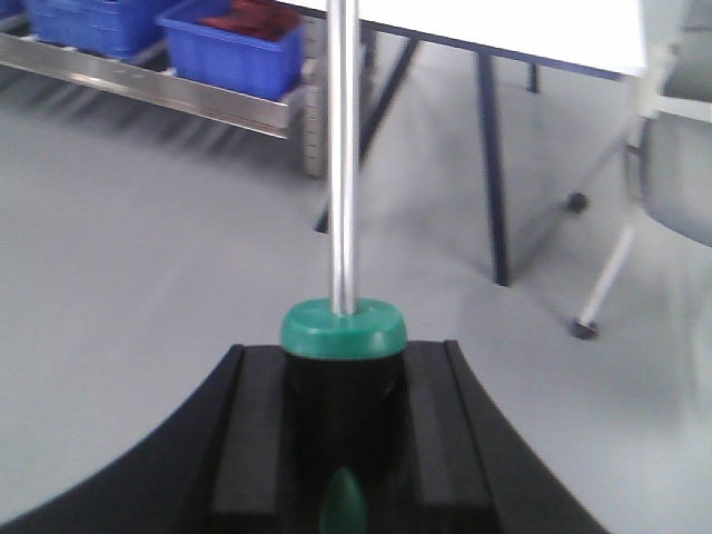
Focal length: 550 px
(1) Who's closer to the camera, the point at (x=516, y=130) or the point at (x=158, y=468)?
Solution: point at (x=158, y=468)
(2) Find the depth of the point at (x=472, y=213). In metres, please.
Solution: 1.74
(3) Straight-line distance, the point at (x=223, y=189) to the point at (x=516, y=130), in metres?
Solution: 1.09
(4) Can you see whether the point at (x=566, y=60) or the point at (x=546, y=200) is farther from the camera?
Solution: point at (x=546, y=200)
